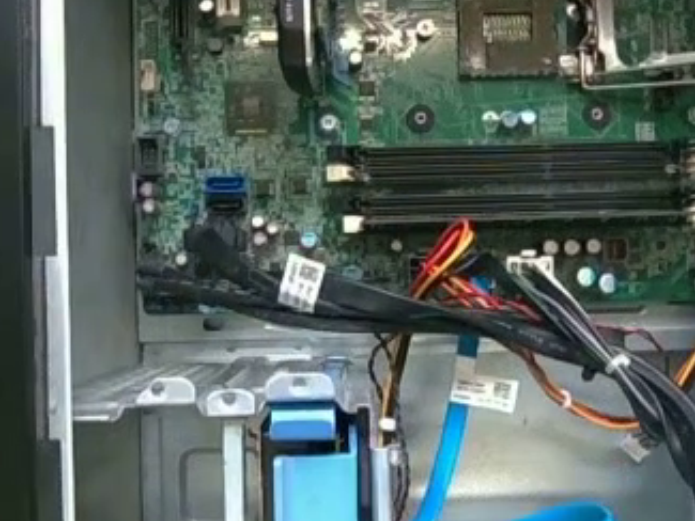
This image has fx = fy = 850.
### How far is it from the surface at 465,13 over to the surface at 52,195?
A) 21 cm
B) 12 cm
A

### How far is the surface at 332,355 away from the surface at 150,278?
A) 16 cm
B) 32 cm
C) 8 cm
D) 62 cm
C

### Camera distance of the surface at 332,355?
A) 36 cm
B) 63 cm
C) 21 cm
A

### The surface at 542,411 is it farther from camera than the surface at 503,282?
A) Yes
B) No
A

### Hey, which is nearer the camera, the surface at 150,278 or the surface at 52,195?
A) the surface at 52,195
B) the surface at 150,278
A

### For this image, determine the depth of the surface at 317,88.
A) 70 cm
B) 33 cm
B

